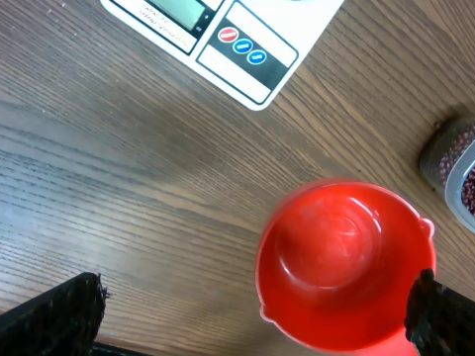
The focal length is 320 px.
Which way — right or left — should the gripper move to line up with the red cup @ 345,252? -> right
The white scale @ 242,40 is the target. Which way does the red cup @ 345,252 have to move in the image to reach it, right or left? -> left
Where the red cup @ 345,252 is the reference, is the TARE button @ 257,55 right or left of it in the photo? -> left
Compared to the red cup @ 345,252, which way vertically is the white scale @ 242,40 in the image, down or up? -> up
